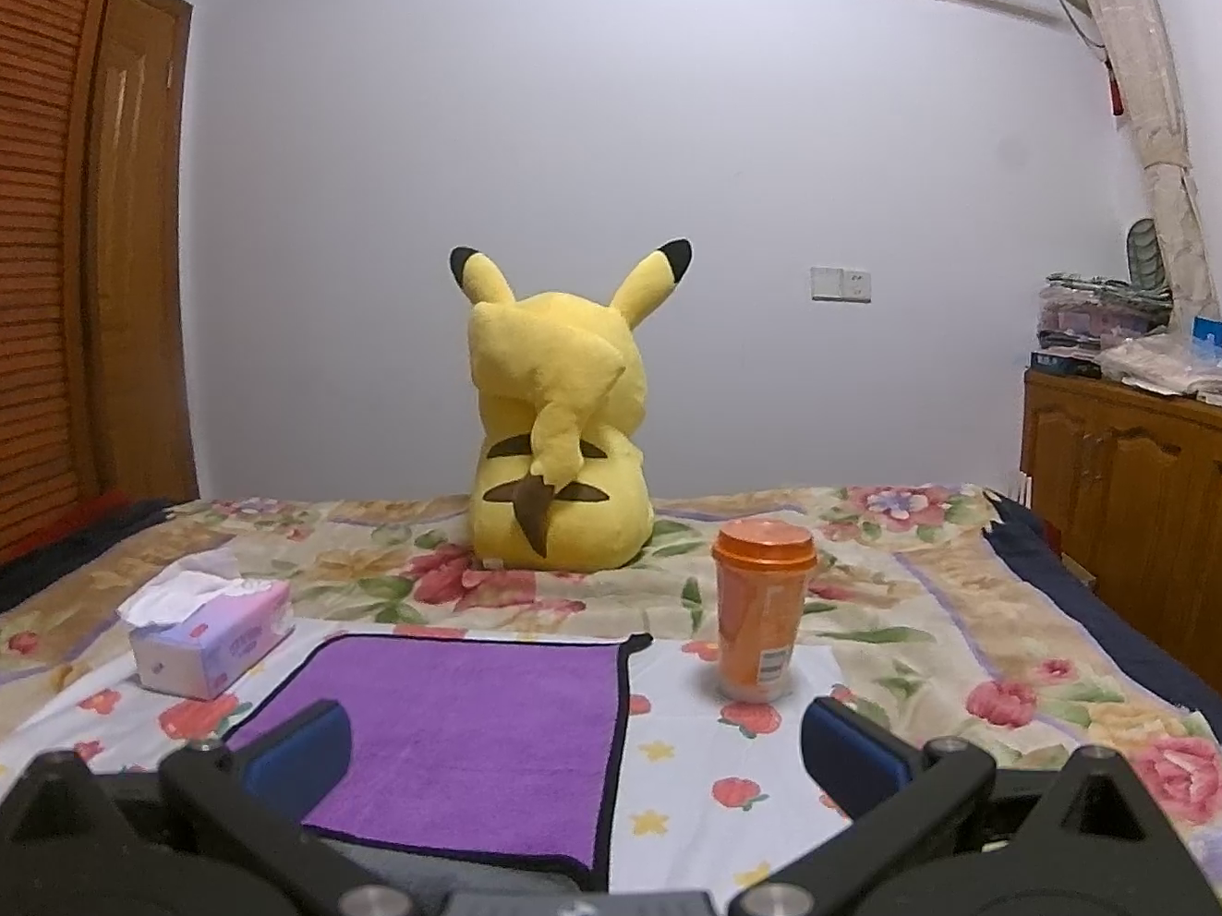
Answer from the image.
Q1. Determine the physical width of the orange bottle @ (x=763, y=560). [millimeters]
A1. roughly 64 mm

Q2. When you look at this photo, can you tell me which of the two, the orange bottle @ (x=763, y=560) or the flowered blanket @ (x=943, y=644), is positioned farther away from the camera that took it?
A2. the flowered blanket

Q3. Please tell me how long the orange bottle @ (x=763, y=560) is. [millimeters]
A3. roughly 144 mm

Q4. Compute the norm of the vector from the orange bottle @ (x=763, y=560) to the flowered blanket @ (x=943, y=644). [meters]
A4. roughly 0.291 m

